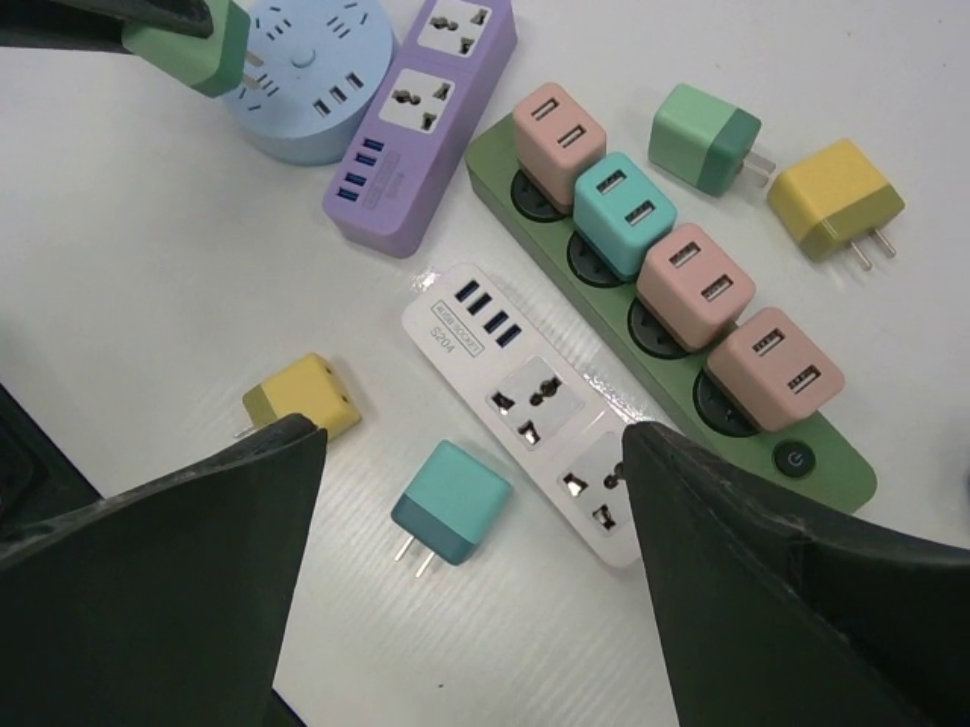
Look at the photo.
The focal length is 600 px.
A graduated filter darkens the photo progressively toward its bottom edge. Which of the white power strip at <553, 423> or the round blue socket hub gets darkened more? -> The white power strip
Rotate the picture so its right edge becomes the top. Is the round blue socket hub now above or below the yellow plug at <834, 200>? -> Below
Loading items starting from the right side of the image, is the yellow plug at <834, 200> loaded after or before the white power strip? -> Before
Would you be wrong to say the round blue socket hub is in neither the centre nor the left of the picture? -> Yes
